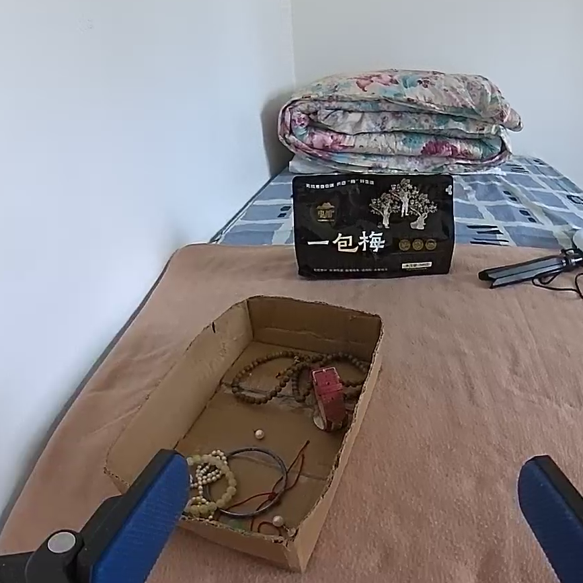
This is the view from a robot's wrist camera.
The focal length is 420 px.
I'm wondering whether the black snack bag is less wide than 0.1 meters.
No.
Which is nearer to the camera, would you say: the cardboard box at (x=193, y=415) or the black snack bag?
The cardboard box.
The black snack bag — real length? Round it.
0.23 meters.
